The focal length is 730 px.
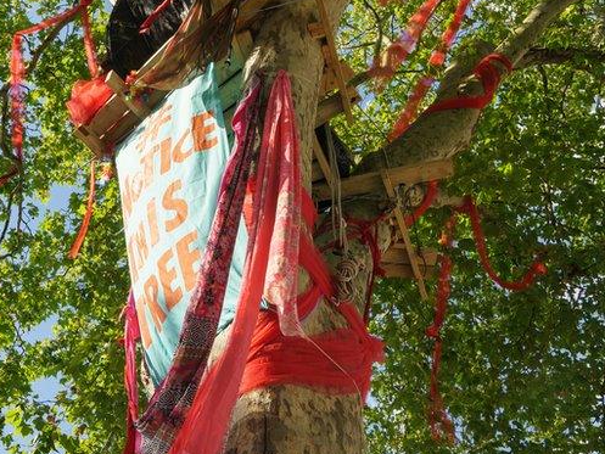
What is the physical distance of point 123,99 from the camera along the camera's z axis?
15.3 ft

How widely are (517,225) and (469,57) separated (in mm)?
2084

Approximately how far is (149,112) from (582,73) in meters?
7.21

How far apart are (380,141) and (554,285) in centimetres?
346

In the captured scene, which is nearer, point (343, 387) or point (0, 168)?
point (343, 387)

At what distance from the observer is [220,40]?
4251 millimetres

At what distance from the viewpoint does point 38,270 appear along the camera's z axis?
874cm

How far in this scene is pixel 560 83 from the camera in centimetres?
1012

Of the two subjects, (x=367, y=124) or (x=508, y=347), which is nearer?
(x=508, y=347)

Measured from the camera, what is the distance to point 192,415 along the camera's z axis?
264 cm

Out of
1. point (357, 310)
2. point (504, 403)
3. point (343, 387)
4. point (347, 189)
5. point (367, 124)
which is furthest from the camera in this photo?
point (367, 124)

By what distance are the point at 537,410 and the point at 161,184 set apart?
4418 millimetres

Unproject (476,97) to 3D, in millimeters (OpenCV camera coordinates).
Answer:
(1354, -1023, 5957)

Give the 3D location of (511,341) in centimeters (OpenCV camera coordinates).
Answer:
(205, 113, 770)

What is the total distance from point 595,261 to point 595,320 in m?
0.61

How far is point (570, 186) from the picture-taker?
7.52 m

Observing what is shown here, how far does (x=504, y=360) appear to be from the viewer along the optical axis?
307 inches

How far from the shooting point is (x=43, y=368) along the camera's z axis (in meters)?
8.52

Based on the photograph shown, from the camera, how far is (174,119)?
4.20 metres

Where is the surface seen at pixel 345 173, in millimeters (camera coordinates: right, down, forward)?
(317, -415, 5706)

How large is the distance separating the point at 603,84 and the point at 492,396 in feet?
13.2

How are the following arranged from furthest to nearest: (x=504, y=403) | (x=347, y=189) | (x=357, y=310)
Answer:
1. (x=504, y=403)
2. (x=347, y=189)
3. (x=357, y=310)

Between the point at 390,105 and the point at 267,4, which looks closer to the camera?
the point at 267,4
